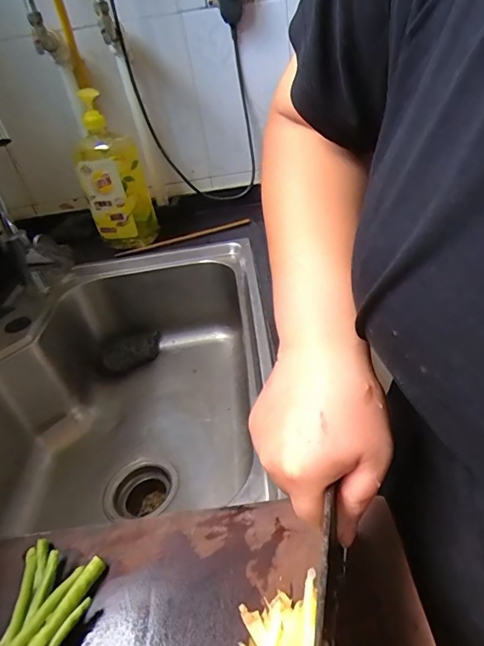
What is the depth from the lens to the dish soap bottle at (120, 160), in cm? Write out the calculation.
Edges: (84, 88), (134, 248)
Physical size across the line of sight ≈ 30.9 cm
Apparent size = √((134 − 84)² + (248 − 88)²) = 168 px
Focal length ≈ 430 px
Depth = focal length × physical size / apparent size = 430 × 30.9 / 168 = 79.1 cm
